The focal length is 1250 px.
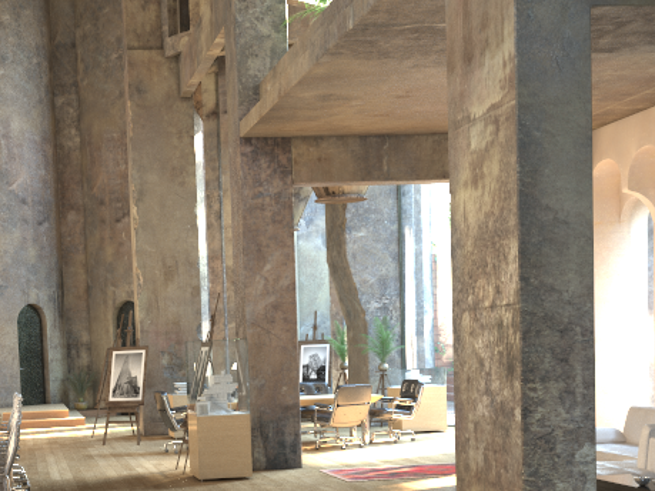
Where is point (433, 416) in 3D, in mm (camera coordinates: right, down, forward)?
(1655, 2660, 19722)

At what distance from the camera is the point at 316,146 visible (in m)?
15.0

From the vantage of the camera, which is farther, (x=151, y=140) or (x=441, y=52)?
(x=151, y=140)

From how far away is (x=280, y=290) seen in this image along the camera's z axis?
582 inches

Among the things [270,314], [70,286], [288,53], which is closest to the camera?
[288,53]

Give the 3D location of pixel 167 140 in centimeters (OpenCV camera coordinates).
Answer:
(-271, -175, 2164)

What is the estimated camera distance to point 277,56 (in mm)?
14994

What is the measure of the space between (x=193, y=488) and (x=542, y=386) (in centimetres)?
639

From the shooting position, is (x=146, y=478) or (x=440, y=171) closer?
(x=146, y=478)

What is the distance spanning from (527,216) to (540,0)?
117 cm

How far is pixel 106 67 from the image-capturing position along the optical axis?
2883 cm

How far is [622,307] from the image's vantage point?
15.8 metres

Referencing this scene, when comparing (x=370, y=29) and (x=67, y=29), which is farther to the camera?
(x=67, y=29)

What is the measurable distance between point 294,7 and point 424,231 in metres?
15.3

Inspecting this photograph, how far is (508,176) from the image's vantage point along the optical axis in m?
7.41

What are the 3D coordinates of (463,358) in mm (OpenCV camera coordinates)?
(861, 727, 8117)

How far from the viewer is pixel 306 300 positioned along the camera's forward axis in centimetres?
3062

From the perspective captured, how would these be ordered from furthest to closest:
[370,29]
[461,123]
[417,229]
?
[417,229]
[370,29]
[461,123]

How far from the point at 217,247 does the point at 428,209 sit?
12187mm

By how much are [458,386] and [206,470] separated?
19.4 ft

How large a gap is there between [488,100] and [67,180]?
22.9 m

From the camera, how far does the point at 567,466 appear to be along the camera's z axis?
285 inches

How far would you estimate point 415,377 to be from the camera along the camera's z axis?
97.9 feet
